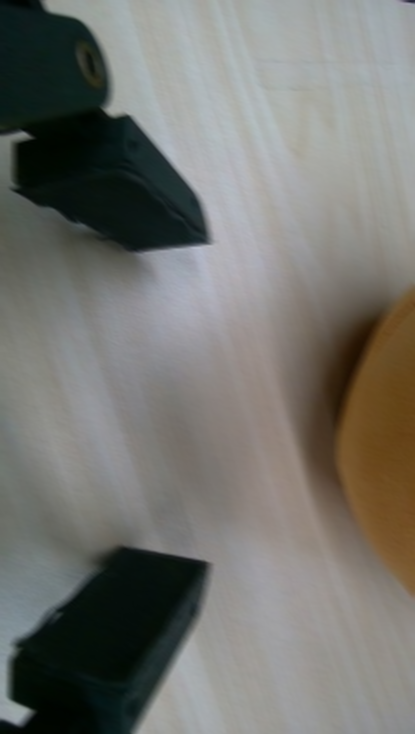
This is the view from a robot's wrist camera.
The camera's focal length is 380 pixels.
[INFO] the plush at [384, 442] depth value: 9.7 cm
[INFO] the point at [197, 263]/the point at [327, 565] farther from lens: The point at [327, 565]
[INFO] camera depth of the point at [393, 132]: 15.8 cm
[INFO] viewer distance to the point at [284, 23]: 13.1 cm
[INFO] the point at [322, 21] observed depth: 14.0 cm
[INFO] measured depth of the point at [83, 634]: 6.5 cm
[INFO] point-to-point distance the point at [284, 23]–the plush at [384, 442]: 14.6 cm
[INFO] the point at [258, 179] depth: 12.5 cm
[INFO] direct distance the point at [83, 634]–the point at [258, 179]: 13.1 cm
